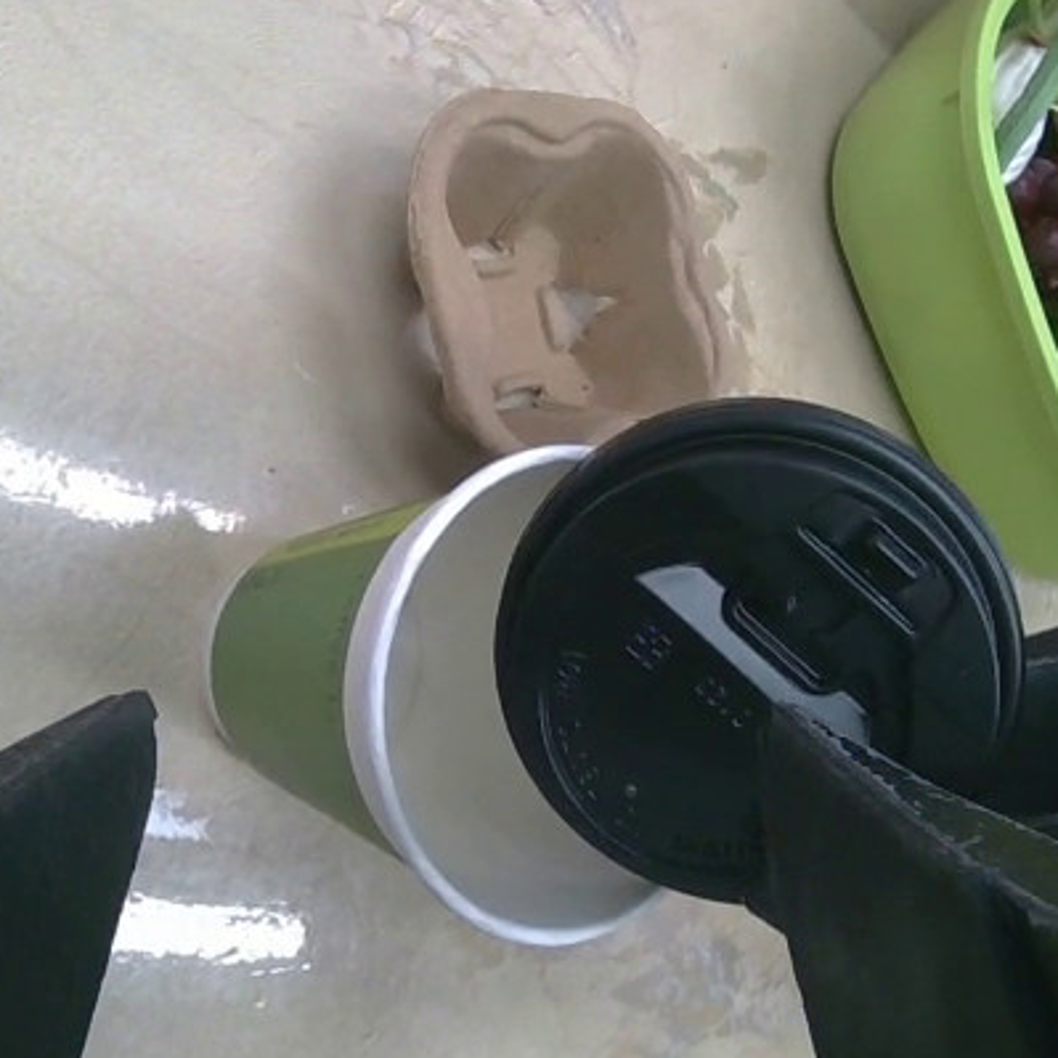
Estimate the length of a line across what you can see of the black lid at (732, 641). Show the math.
Physical size ≈ 7.9 cm
Endpoints: (515, 739), (984, 528)
Size in pixels = √((984 - 515)² + (739 - 528)²) = 514 px
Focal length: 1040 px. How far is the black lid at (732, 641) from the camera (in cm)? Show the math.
Distance = focal length · physical size / size in pixels = 1040 · 7.9 / 514 = 16.0 cm
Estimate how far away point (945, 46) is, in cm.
35.9
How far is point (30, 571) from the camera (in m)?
0.23
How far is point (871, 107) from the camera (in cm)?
39.3
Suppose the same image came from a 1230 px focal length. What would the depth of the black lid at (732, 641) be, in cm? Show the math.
Distance = focal length · physical size / size in pixels = 1230 · 7.9 / 514 = 18.9 cm
